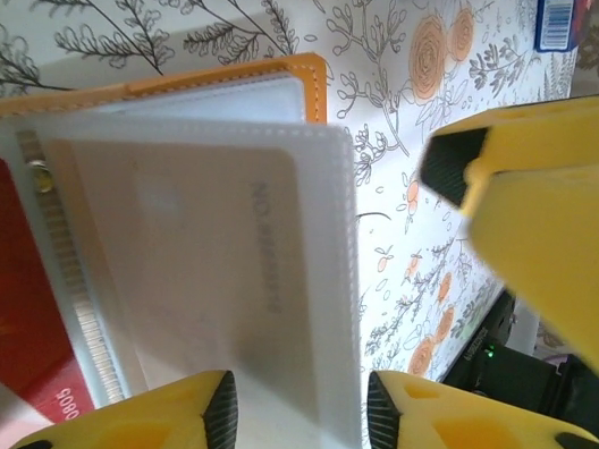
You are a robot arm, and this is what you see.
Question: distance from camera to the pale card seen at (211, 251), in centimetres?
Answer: 7.9 centimetres

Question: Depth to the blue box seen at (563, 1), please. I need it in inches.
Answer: 12.3 inches

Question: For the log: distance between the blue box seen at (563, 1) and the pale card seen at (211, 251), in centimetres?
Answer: 34.8 centimetres

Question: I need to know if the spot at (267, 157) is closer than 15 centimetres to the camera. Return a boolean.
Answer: True

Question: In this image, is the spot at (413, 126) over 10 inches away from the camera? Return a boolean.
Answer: False

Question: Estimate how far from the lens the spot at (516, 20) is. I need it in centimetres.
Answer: 29.7 centimetres

